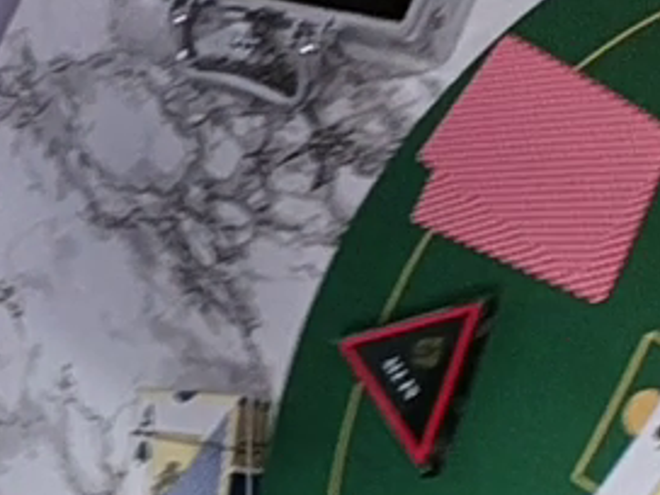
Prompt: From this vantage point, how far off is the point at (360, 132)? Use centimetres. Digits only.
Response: 36.6

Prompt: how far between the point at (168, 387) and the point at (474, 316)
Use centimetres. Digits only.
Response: 16.6

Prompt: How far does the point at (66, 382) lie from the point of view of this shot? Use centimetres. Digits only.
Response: 43.9

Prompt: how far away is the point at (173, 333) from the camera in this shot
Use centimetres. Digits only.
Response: 39.9

